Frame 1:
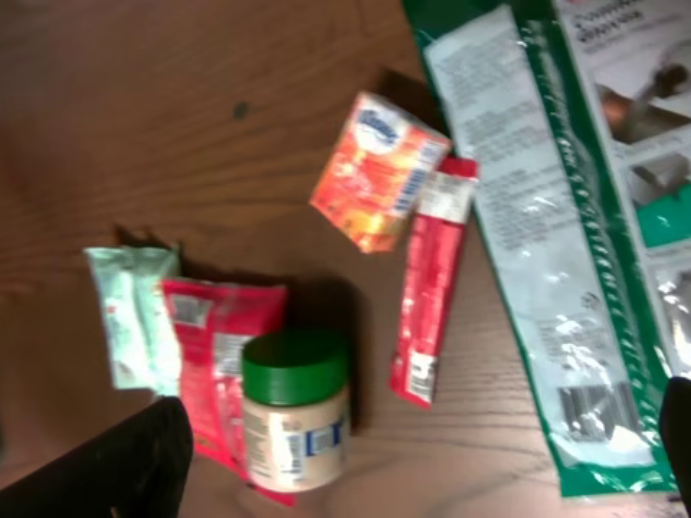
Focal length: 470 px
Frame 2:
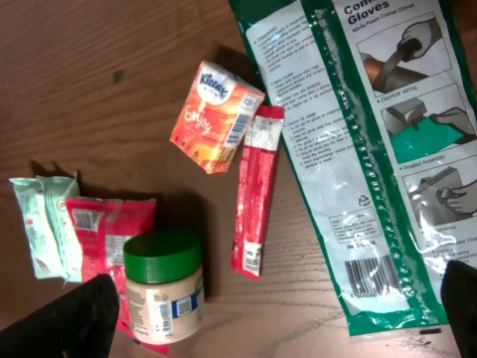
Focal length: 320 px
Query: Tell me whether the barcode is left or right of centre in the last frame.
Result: right
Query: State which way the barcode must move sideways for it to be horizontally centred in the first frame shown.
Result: left
